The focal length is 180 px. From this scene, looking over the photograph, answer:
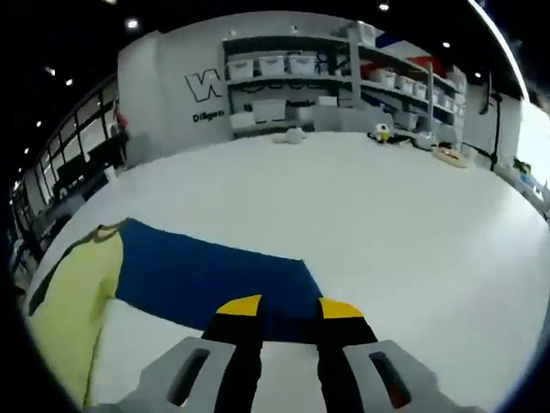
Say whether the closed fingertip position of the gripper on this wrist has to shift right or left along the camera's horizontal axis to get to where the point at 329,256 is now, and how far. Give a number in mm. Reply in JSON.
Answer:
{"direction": "right", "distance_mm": 42}

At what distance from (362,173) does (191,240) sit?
402 millimetres

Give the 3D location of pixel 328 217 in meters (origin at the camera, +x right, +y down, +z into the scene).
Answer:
(0.068, 0.003, 0.279)

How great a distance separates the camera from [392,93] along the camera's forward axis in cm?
216.6

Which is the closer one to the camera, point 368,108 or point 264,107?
point 368,108

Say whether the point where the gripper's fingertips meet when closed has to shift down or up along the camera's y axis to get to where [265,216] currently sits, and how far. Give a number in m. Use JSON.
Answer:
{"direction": "up", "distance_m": 0.054}

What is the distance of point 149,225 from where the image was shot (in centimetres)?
28.7

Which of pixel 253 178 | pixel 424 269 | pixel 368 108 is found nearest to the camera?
pixel 424 269

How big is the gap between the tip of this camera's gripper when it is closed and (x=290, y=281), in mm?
59

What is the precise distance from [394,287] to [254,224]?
0.211 metres

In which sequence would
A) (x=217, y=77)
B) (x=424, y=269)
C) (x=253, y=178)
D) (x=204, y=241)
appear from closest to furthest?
(x=424, y=269) → (x=204, y=241) → (x=253, y=178) → (x=217, y=77)

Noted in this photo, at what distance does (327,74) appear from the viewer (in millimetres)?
2034

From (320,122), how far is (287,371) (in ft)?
6.627

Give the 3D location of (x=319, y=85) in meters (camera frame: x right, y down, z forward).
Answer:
(0.489, -1.867, 2.109)

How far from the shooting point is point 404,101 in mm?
2332

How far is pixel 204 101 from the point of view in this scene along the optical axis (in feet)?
6.399

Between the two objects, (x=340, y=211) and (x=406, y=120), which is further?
(x=406, y=120)

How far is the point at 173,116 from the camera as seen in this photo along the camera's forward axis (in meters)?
1.919

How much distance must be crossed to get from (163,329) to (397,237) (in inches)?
12.48

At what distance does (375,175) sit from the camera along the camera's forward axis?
0.410 meters

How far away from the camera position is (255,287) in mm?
180

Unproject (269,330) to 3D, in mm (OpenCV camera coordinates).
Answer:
(-14, 103, 140)

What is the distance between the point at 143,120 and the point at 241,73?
147.6 cm

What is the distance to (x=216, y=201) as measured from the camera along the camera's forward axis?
0.342 metres

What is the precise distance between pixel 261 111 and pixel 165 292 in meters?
2.144

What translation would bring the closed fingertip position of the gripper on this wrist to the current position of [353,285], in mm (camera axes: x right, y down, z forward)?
(62, 19, 48)
